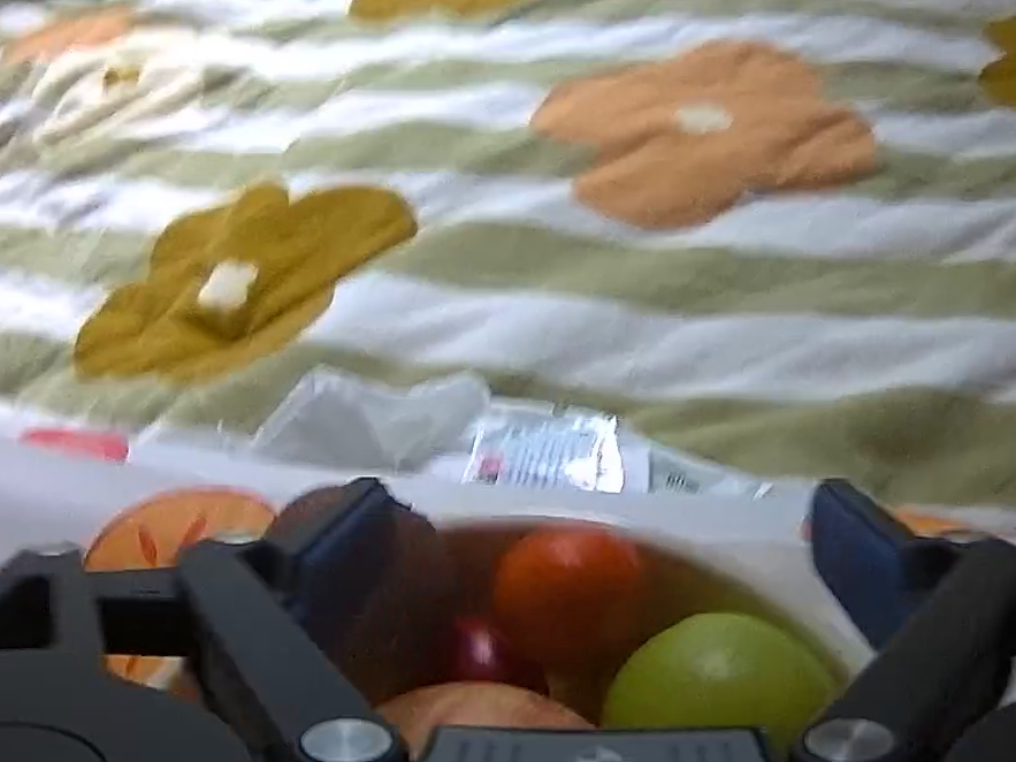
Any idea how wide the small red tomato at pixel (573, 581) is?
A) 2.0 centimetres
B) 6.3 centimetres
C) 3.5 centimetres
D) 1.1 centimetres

C

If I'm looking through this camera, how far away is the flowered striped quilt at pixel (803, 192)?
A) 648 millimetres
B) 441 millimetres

A

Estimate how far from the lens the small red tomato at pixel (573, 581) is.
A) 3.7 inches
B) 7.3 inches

B

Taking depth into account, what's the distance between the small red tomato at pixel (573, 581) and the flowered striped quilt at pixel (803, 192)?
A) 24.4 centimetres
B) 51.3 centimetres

B

